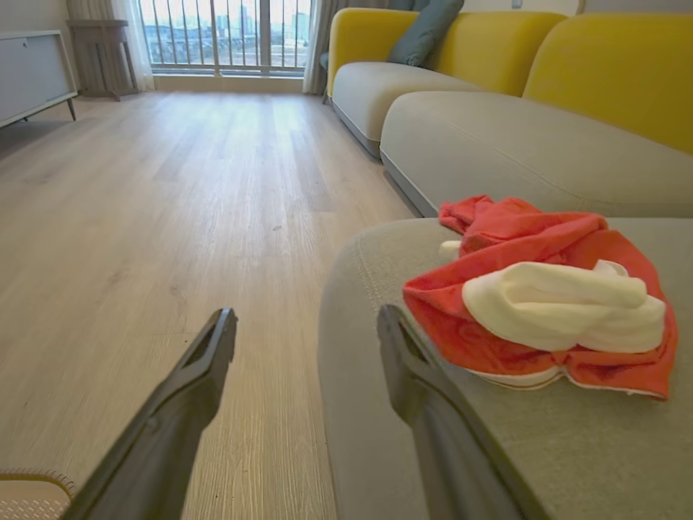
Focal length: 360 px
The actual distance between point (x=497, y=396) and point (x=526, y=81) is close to 182.7 cm.
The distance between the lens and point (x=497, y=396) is 25.5 cm.
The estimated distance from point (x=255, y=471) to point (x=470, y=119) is 105.4 cm.
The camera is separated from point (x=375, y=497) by 27.8 cm.
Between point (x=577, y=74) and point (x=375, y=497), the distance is 165.8 cm.
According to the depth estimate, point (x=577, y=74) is 141.3 cm from the camera.
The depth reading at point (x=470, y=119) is 109.6 cm.
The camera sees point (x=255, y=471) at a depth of 53.8 cm.
